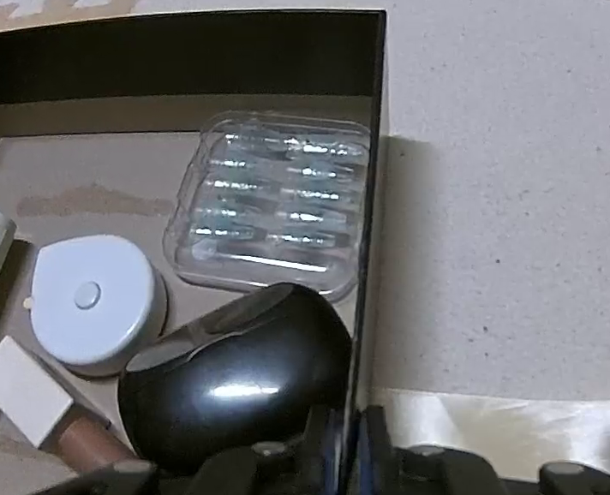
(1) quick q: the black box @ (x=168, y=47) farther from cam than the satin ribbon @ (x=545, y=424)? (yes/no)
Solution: Yes
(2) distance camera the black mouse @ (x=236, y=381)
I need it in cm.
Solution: Approx. 18.8 cm
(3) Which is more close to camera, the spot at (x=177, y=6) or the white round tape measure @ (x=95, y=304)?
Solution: The white round tape measure @ (x=95, y=304)
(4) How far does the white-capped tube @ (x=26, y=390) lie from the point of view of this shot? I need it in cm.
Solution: Approx. 19.5 cm
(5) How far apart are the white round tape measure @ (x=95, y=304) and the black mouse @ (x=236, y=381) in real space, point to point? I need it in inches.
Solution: Approx. 2.7 in
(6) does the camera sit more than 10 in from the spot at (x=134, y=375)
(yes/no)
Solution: No
